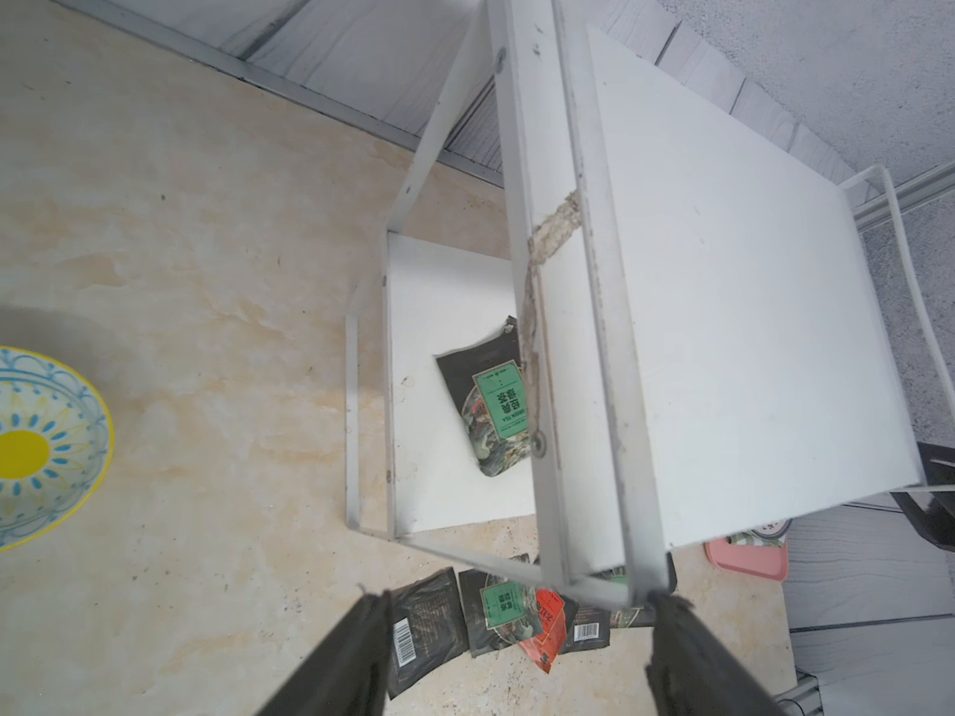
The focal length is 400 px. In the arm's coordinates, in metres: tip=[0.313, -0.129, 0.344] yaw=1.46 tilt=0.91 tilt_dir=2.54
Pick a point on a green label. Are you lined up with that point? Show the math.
Green label: at (498, 383)
Spot straight below the gripper: (319, 539)
Gap right in the picture ~ 0.086 m
Gap up in the picture ~ 0.105 m
Picture right, in the arm's axes = (cos(yaw), sin(yaw)) = (cos(1.46), sin(1.46)) = (0.111, 0.994)
Picture up, in the arm's axes = (-sin(yaw), cos(yaw)) = (-0.994, 0.111)
Move = gap right * picture right + gap up * picture up = 0.086 * (0.111, 0.994) + 0.105 * (-0.994, 0.111) = (-0.095, 0.097) m
Target = tip + move = (0.313, -0.129) + (-0.095, 0.097) = (0.218, -0.032) m
Length of the move = sqrt((-0.095)**2 + 0.097**2) = 0.136 m
Lined up (within 0.02 m)? 0.136 >= 0.02, so no
